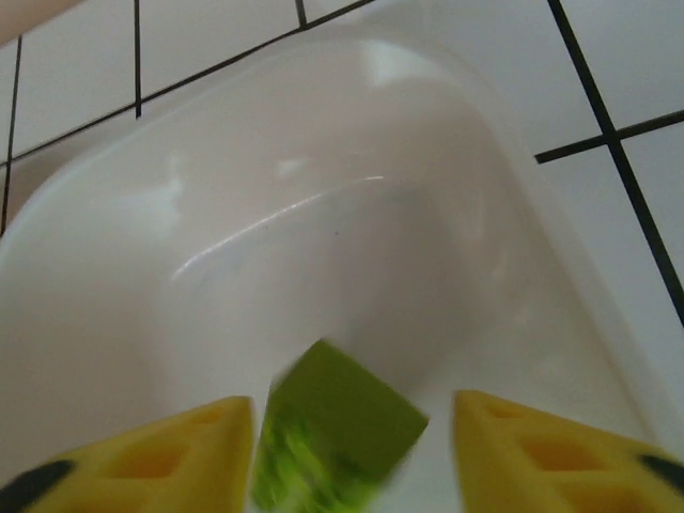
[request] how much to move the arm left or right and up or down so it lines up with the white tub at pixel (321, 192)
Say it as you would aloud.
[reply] one centimetre left, two centimetres up
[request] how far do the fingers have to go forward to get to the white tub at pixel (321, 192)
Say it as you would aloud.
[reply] nine centimetres
